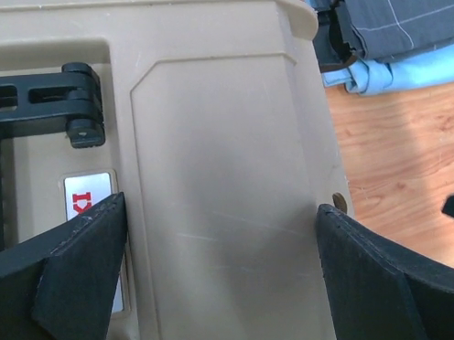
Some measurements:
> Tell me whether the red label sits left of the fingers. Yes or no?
Yes.
